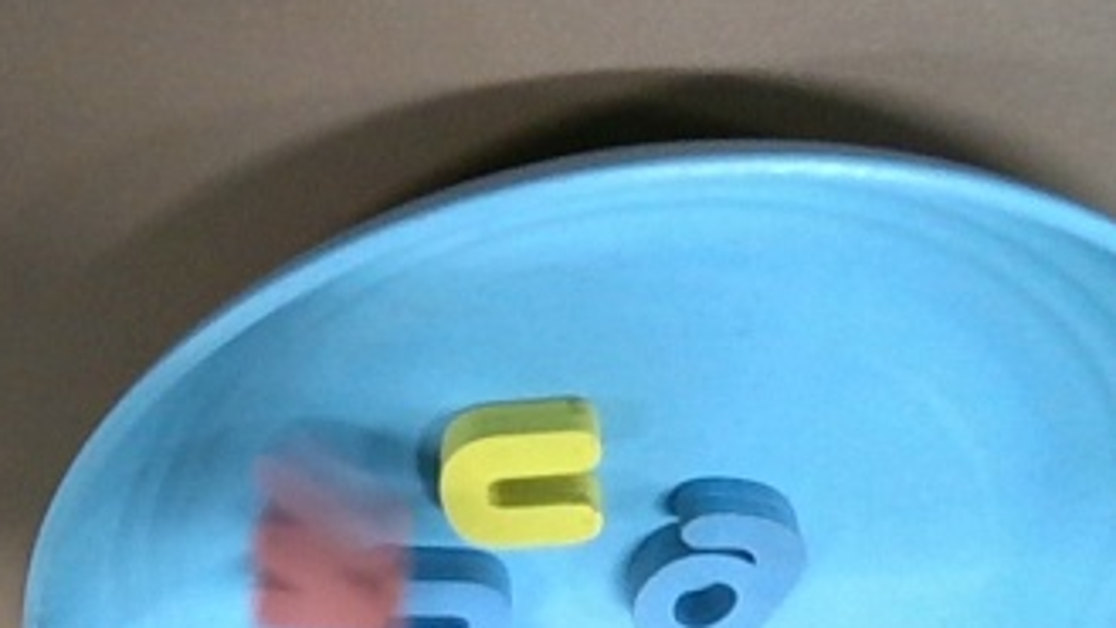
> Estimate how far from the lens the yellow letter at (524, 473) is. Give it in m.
0.191 meters
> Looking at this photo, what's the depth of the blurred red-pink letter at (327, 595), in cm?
20.4 centimeters
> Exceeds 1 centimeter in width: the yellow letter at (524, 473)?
Yes
